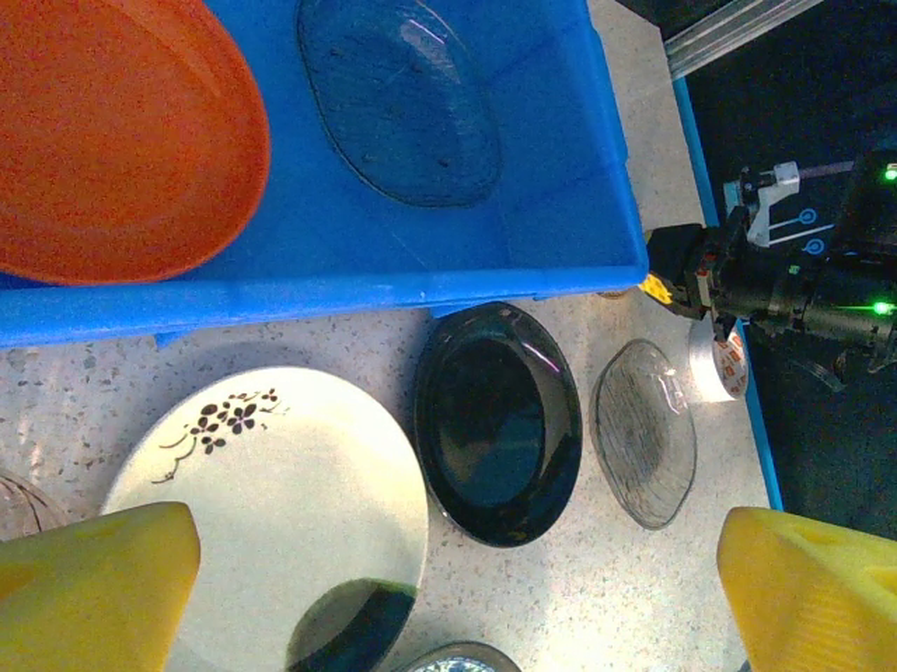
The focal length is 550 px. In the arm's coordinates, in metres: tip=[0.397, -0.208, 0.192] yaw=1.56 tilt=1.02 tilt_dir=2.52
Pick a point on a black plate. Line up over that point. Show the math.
Black plate: pixel (496, 402)
Spot straight below the gripper: (162, 513)
Gap right in the image ≈ 0.187 m
Gap up in the image ≈ 0.069 m
Image right, in the arm's axes = (cos(yaw), sin(yaw)) = (cos(1.56), sin(1.56)) = (0.011, 1.000)
Image up, in the arm's axes = (-sin(yaw), cos(yaw)) = (-1.000, 0.011)
Move = gap right × image right + gap up × image up = 0.187 × (0.011, 1.000) + 0.069 × (-1.000, 0.011) = (-0.067, 0.188) m
New position = tip + move = (0.397, -0.208) + (-0.067, 0.188) = (0.330, -0.020) m
Length of the move = √((-0.067)² + 0.188²) = 0.200 m
Lined up already (within 0.02 m)? 0.200 ≥ 0.02, so no
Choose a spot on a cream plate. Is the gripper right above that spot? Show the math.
Cream plate: pixel (297, 476)
Spot straight below the gripper: (162, 513)
Gap right in the image ≈ 0.058 m
Gap up in the image ≈ 0.018 m
Image right, in the arm's axes = (cos(yaw), sin(yaw)) = (cos(1.56), sin(1.56)) = (0.011, 1.000)
Image up, in the arm's axes = (-sin(yaw), cos(yaw)) = (-1.000, 0.011)
Move = gap right × image right + gap up × image up = 0.058 × (0.011, 1.000) + 0.018 × (-1.000, 0.011) = (-0.017, 0.058) m
New position = tip + move = (0.397, -0.208) + (-0.017, 0.058) = (0.380, -0.150) m
Length of the move = √((-0.017)² + 0.058²) = 0.060 m
Lined up (within 0.02 m)? 0.060 ≥ 0.02, so no
